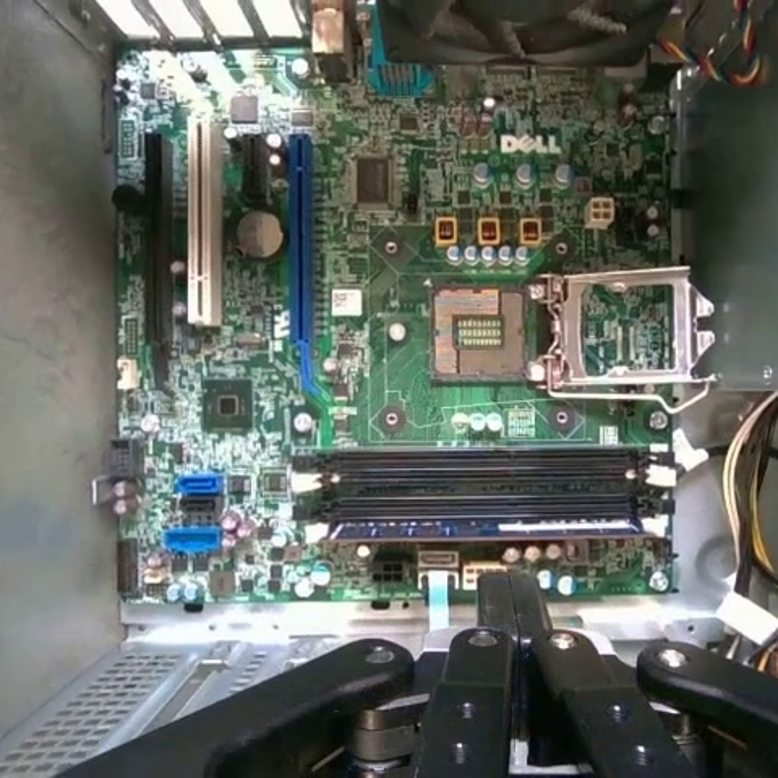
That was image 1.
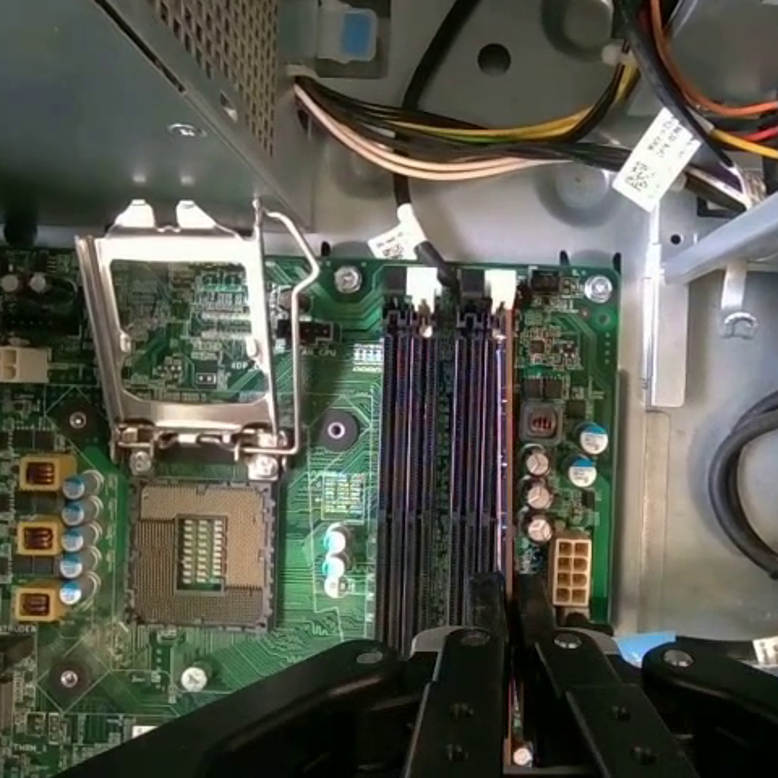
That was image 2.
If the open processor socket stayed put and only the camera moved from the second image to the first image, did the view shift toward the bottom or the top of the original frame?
the bottom
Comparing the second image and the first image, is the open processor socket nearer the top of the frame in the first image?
yes
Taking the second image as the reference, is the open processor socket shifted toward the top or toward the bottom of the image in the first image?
toward the top
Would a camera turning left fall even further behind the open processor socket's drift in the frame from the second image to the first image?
yes
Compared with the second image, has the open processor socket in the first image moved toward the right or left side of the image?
right
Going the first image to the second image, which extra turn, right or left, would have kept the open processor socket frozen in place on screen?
left
